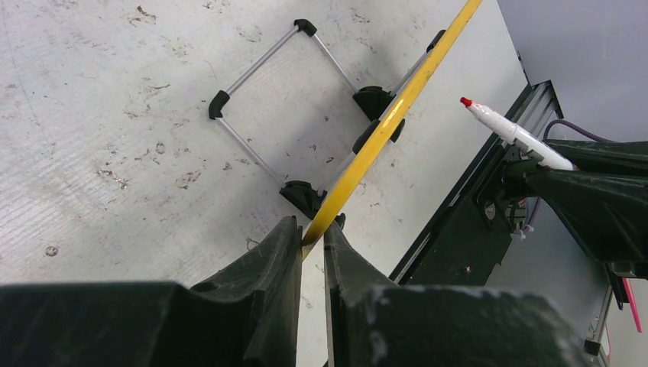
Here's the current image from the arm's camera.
Query: Compare the depth of point (195, 37) and point (576, 248). Which is farther?
Result: point (576, 248)
Query: From point (205, 36), how far is point (576, 248) (cm)?
Result: 84.6
Query: Depth check: which is nearer the camera, point (192, 111) or point (314, 191)?
Result: point (192, 111)
Query: In this picture, how far from the camera is point (497, 83) (cm)?
Result: 58.3
Query: Q: distance between point (314, 191) and point (251, 157) (cm)?
Result: 6.8
